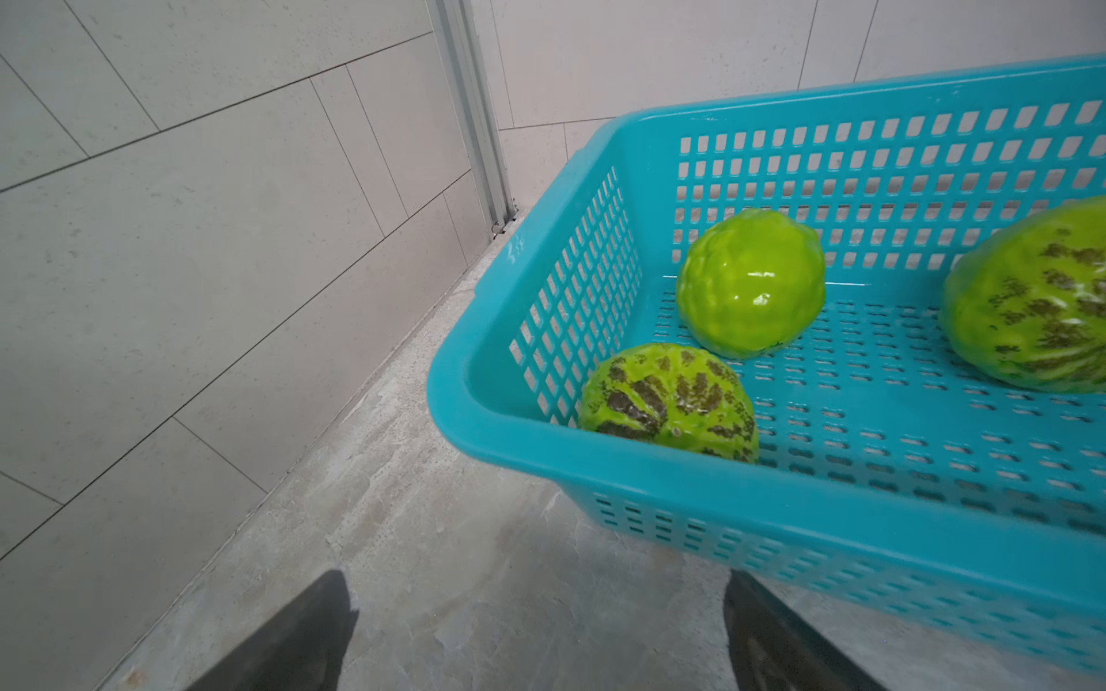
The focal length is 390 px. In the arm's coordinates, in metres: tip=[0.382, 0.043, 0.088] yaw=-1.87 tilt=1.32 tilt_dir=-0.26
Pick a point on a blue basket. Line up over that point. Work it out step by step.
Blue basket: pixel (965, 528)
Where the gripper would land: (574, 665)
Error right in the picture: about 0.077 m
Error up in the picture: about -0.009 m (as if seen from straight overhead; perspective puts the point's pixel above the landing spot)
Picture right, in the arm's axes = (cos(yaw), sin(yaw)) = (cos(-1.87), sin(-1.87)) = (-0.295, -0.956)
Picture up, in the arm's axes = (-sin(yaw), cos(yaw)) = (0.956, -0.295)
Move = error right * picture right + error up * picture up = 0.077 * (-0.295, -0.956) + (-0.009) * (0.956, -0.295) = (-0.031, -0.071) m
Goal = tip + move = (0.382, 0.043) + (-0.031, -0.071) = (0.351, -0.028) m
Distance to move = sqrt((-0.031)^2 + (-0.071)^2) = 0.077 m
Lined up already (within 0.02 m)? 0.077 >= 0.02, so no
